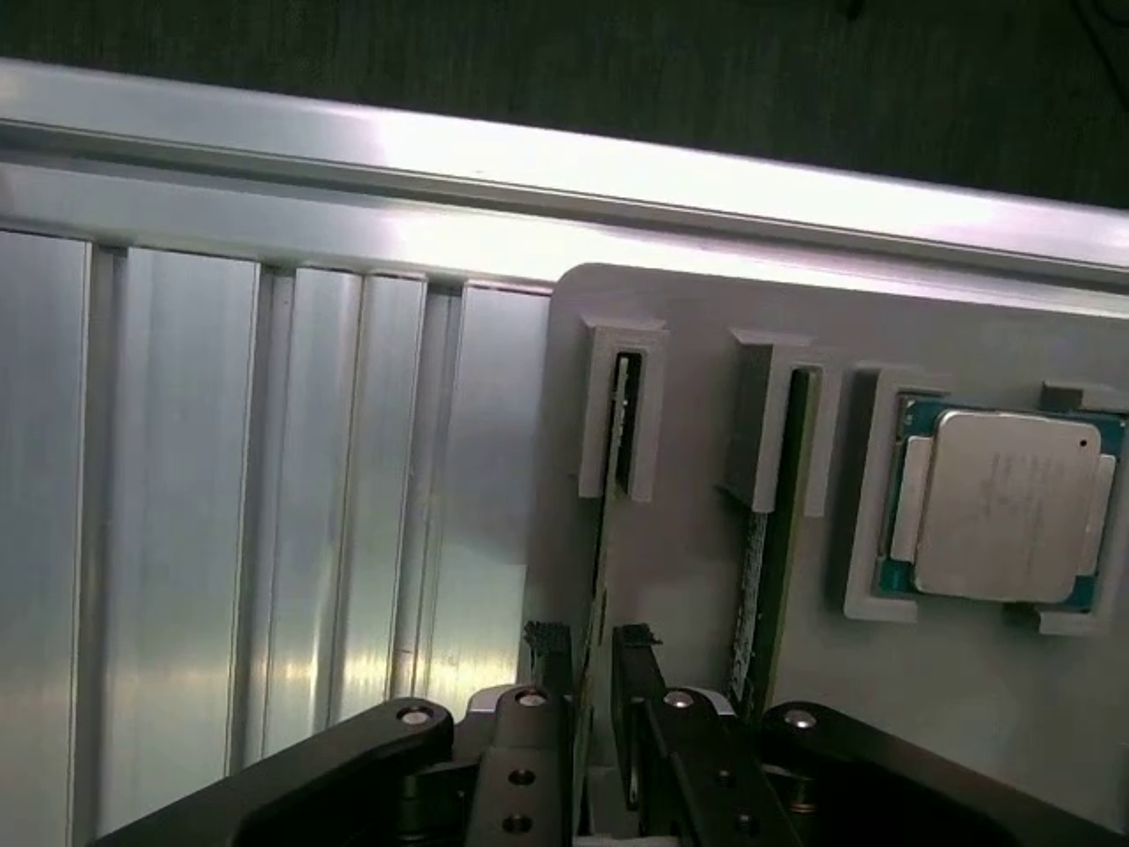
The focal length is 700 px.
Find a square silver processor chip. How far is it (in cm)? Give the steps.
Pixel: (1009, 489)
Edge pixels: (993, 600), (1020, 415)
Size in pixels = √((1020 − 993)² + (600 − 415)²) = 187 px
Actual size ≈ 4.2 cm
Distance from the camera = focal length × actual size / size in pixels = 700 × 4.2 / 187 = 15.7 cm
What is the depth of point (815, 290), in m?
0.162
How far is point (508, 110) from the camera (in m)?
0.954
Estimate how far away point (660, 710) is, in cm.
10.5
